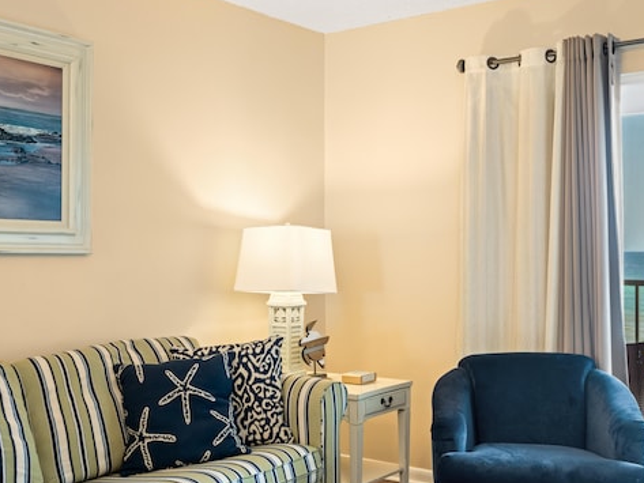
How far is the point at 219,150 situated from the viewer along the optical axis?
4.25m

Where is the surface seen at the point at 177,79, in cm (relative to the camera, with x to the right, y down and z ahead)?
(-66, -75, 404)

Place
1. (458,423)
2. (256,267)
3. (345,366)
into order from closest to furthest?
(458,423), (256,267), (345,366)

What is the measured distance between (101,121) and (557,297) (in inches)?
83.5

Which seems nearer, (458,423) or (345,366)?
(458,423)

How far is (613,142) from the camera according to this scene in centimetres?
375

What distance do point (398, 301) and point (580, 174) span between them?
126 cm

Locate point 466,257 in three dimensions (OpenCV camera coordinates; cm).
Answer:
(69, 8, 413)

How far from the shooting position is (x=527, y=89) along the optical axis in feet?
13.1

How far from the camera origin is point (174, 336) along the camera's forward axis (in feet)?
13.1

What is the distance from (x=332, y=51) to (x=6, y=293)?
236 cm

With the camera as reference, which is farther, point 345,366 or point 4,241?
point 345,366

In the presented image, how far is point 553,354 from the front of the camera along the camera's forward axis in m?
3.65

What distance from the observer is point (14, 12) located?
3370 millimetres

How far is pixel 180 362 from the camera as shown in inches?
130

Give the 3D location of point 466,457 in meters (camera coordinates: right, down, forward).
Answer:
(0.51, 0.77, 3.05)

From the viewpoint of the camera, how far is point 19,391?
3010 mm

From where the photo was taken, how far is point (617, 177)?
374 cm

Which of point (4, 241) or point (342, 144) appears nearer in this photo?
point (4, 241)

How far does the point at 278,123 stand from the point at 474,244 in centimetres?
124

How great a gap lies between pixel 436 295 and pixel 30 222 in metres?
2.05

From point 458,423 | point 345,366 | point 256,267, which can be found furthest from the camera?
point 345,366

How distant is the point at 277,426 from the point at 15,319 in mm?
1088
